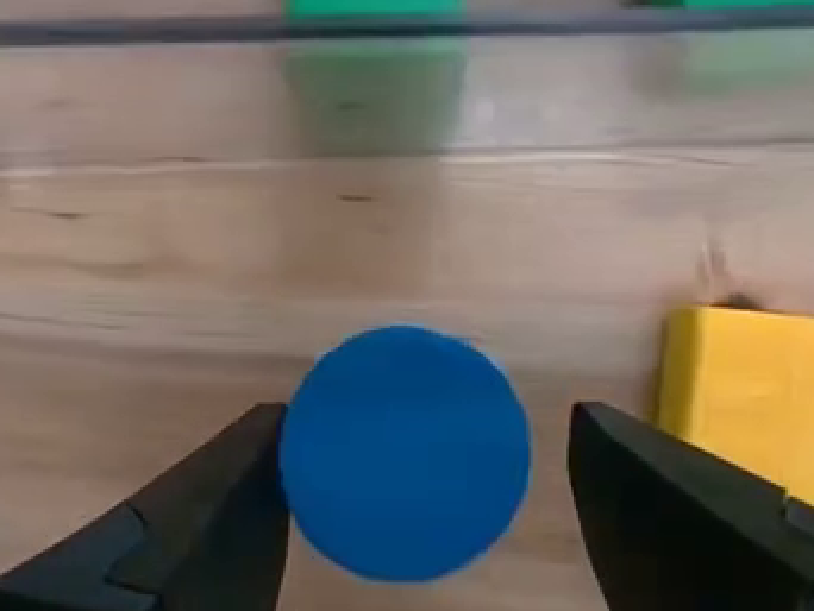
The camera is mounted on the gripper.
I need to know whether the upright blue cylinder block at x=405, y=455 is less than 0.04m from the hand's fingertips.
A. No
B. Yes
B.
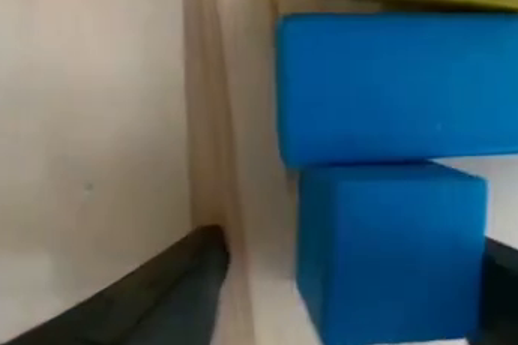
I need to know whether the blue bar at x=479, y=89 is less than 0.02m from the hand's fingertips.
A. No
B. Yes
A.
